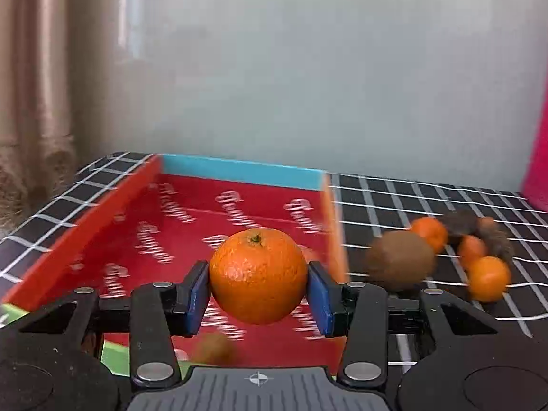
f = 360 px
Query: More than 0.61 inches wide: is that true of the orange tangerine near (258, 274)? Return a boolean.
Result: True
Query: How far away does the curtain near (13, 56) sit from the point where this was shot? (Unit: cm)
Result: Maybe 41.1 centimeters.
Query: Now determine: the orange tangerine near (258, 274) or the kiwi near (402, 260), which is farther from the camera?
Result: The farther one is the kiwi.
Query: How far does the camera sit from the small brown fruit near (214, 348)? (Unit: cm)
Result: It's roughly 17.7 centimeters from the lens.
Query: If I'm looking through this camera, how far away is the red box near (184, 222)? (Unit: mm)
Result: 332 millimeters.
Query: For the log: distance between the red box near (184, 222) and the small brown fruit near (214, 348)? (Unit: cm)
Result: Best guess: 17.1 centimeters.
